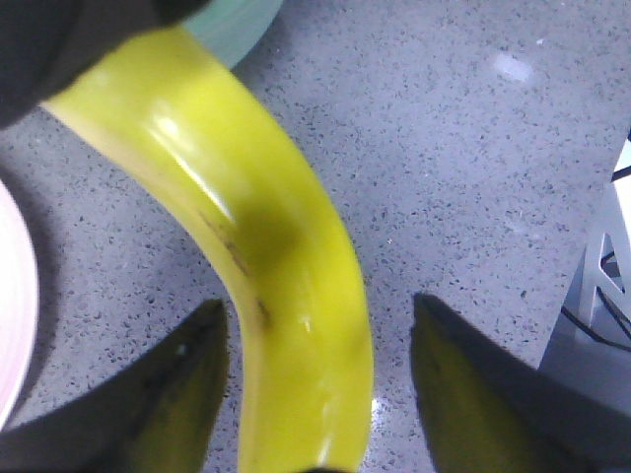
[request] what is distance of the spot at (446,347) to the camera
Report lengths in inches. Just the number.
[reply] 3.6
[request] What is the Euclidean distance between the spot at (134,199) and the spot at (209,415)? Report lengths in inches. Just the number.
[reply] 6.7
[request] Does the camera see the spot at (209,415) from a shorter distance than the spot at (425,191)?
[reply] yes
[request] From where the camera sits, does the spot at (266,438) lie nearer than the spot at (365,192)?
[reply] yes
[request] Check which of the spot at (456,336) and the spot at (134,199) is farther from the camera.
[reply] spot at (134,199)
